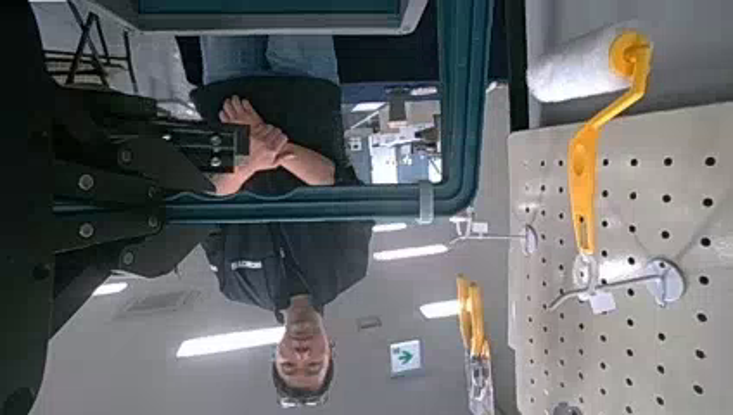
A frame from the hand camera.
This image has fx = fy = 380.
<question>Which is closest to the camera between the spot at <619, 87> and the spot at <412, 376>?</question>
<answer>Between the spot at <412, 376> and the spot at <619, 87>, the nearer to the camera turns out to be the spot at <619, 87>.</answer>
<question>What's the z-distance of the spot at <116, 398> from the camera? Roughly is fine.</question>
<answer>Seen from the camera, the spot at <116, 398> lies at a depth of 3187 millimetres.</answer>
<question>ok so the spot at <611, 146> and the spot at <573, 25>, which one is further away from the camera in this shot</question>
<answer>Of the two, the spot at <611, 146> and the spot at <573, 25>, the farther is the spot at <573, 25>.</answer>
